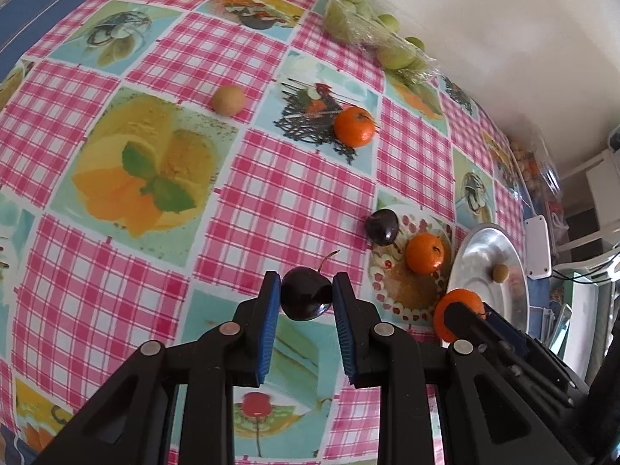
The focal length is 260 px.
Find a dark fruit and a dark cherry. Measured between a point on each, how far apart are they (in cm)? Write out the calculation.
Dark fruit: at (383, 224), depth ≈ 19.8 cm
Dark cherry: at (307, 289), depth ≈ 11.7 cm
Gap across the image ≈ 6.5 cm
Depth gap = 19.8 − 11.7 = 8.1 cm
Total distance = √(gap across the image² + depth gap²) = √(6.5² + 8.1²) = 10.4 cm
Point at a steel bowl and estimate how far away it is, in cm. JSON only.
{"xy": [487, 247], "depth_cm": 27.5}
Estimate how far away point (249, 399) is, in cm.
13.7
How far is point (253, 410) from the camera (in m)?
0.135
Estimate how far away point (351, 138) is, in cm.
21.9
